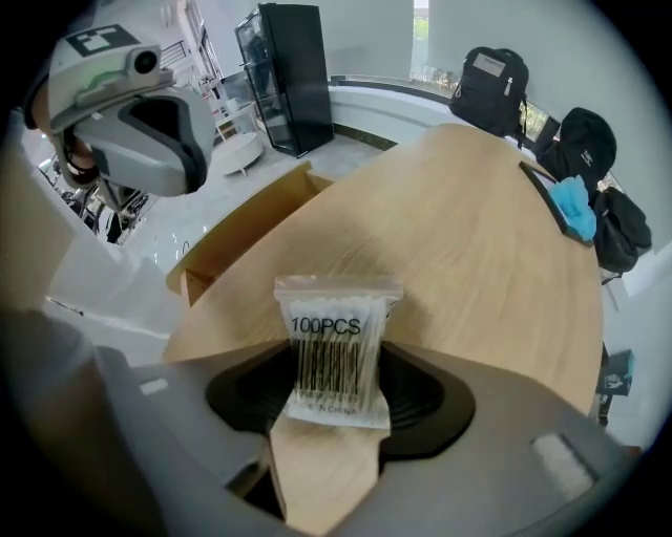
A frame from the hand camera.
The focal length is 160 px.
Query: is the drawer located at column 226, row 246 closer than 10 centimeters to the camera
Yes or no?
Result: no
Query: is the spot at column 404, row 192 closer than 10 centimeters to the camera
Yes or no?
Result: no
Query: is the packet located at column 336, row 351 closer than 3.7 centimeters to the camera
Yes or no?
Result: no
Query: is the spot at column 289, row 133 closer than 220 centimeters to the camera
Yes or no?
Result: yes
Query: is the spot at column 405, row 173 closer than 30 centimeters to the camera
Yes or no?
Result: yes
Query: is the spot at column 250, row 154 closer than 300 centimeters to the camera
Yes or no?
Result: yes
